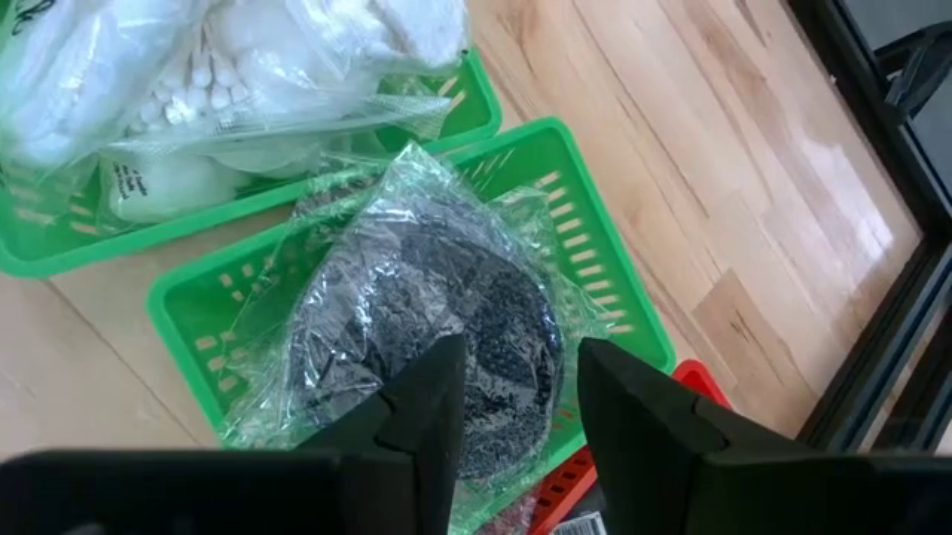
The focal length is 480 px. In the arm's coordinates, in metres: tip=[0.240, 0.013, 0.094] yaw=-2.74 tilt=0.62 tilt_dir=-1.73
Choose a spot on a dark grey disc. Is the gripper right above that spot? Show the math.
Dark grey disc: pixel (432, 311)
Where the gripper would land: (410, 349)
Gap right in the picture ~ -0.011 m, ignoring height (the point only appears right of the landing spot because of the viewpoint)
Gap up in the picture ~ 0.011 m
Picture right, in the arm's axes = (cos(yaw), sin(yaw)) = (cos(-2.74), sin(-2.74)) = (-0.920, -0.391)
Picture up, in the arm's axes = (-sin(yaw), cos(yaw)) = (0.391, -0.920)
Move = gap right * picture right + gap up * picture up = -0.011 * (-0.920, -0.391) + 0.011 * (0.391, -0.920) = (0.014, -0.006) m
Goal = tip + move = (0.240, 0.013) + (0.014, -0.006) = (0.254, 0.007) m
Length of the move = sqrt(0.014**2 + (-0.006)**2) = 0.015 m
Lined up (within 0.02 m)? 0.015 < 0.02, so yes
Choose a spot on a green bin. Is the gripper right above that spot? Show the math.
Green bin: pixel (195, 321)
Where the gripper would land: (410, 349)
Gap right in the picture ~ -0.075 m
Gap up in the picture ~ 0.007 m
Picture right, in the arm's axes = (cos(yaw), sin(yaw)) = (cos(-2.74), sin(-2.74)) = (-0.920, -0.391)
Picture up, in the arm's axes = (-sin(yaw), cos(yaw)) = (0.391, -0.920)
Move = gap right * picture right + gap up * picture up = -0.075 * (-0.920, -0.391) + 0.007 * (0.391, -0.920) = (0.072, 0.023) m
Goal = tip + move = (0.240, 0.013) + (0.072, 0.023) = (0.312, 0.036) m
Length of the move = sqrt(0.072**2 + 0.023**2) = 0.076 m
Lined up (within 0.02 m)? 0.076 >= 0.02, so no
